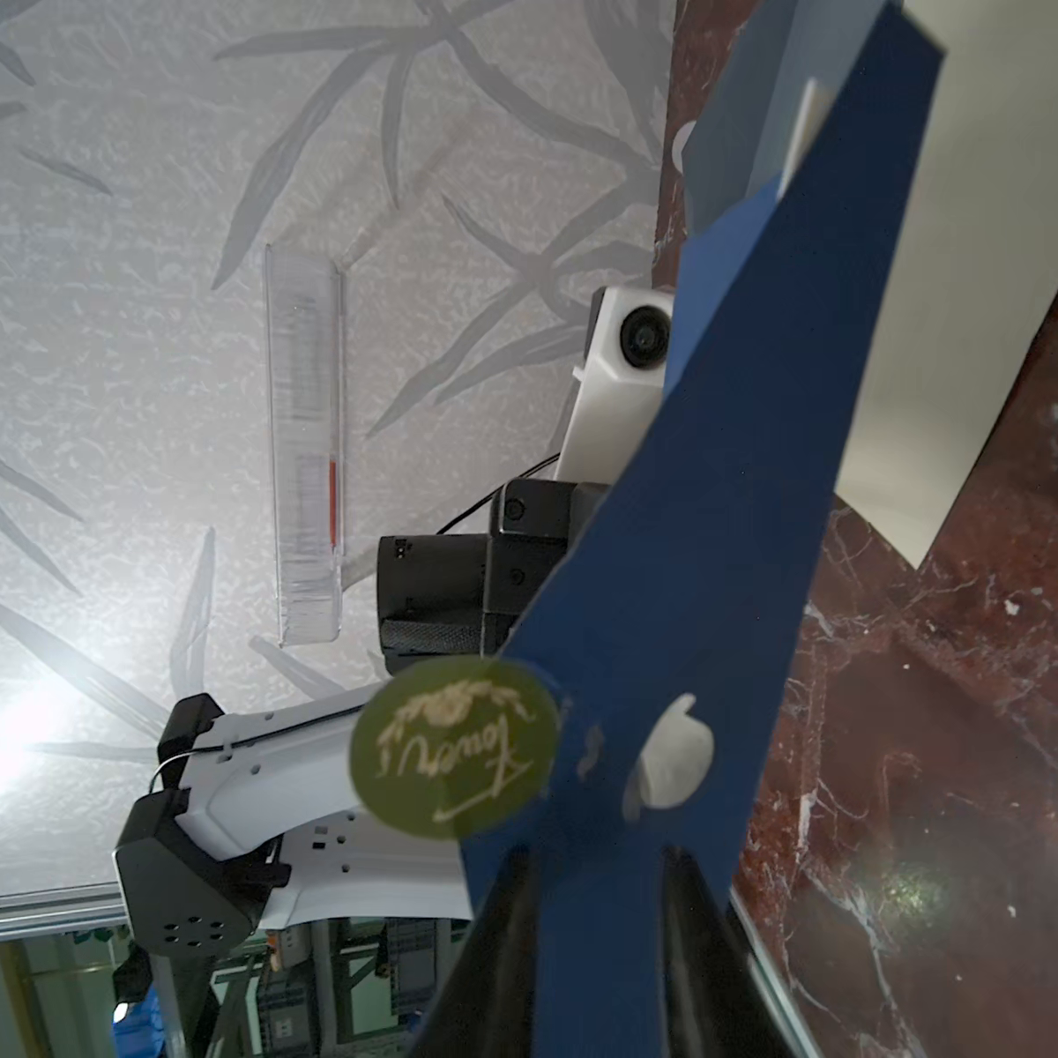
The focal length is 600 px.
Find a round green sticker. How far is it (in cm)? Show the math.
Location: (456, 733)
Edge pixels: (352, 740), (553, 754)
Size in pixels = √((553 - 352)² + (754 - 740)²) = 201 px
Actual size ≈ 2.9 cm
Distance = focal length · actual size / size in pixels = 600 · 2.9 / 201 = 8.7 cm
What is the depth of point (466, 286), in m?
0.654
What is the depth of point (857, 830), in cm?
33.0
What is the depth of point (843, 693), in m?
0.340
